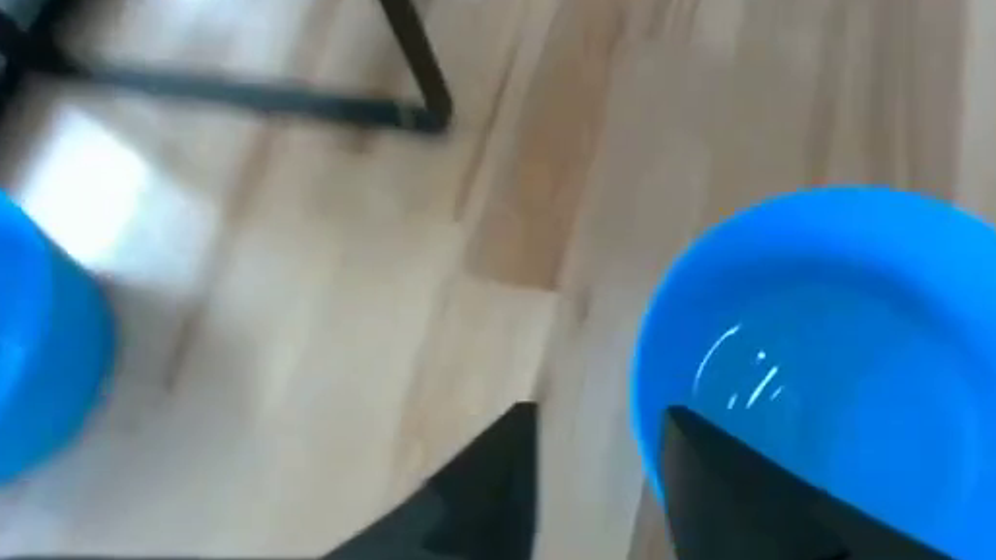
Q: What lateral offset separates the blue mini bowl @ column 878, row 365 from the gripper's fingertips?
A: right: 0.09 m
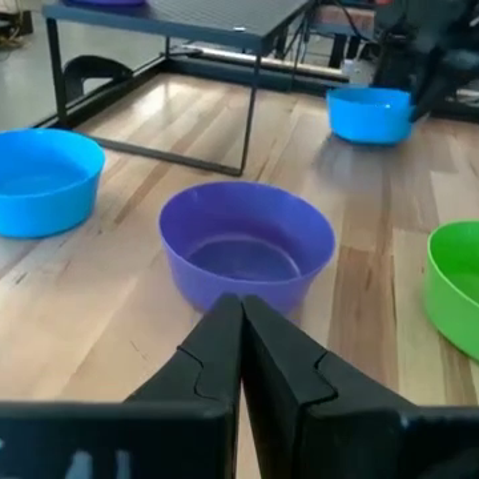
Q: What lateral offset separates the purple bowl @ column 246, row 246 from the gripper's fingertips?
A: right: 0.02 m
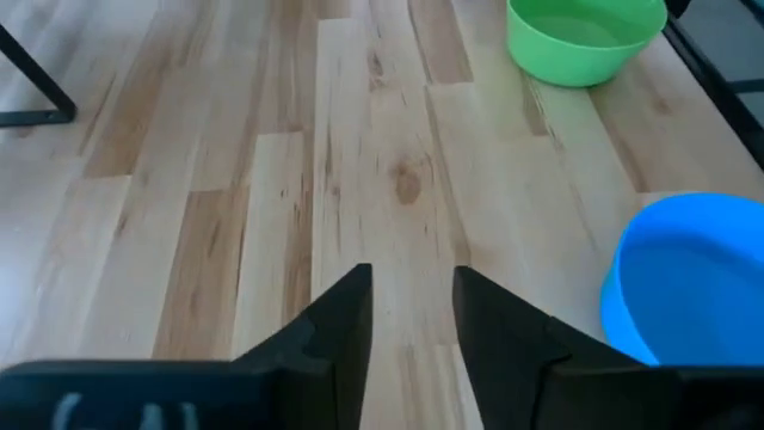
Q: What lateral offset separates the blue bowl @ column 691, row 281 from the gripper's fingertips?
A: right: 0.17 m
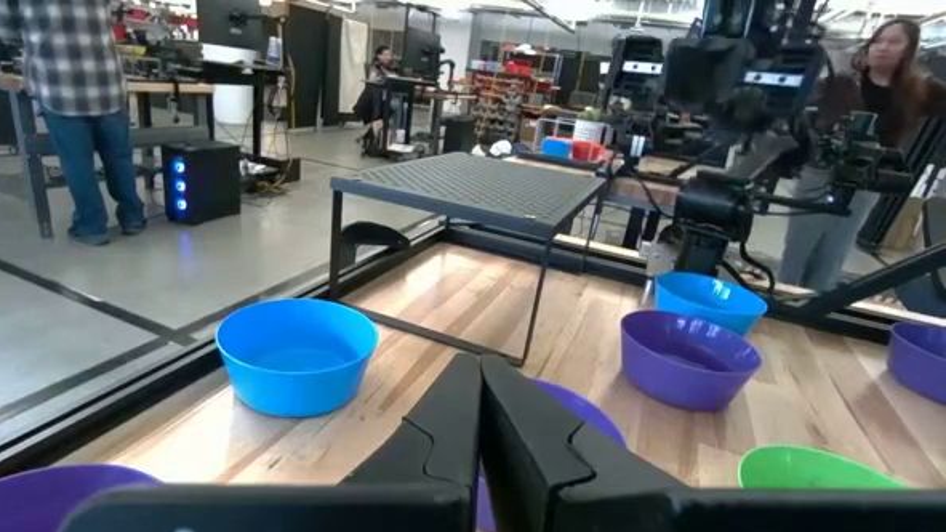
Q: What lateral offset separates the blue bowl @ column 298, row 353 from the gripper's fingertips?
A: left: 0.13 m
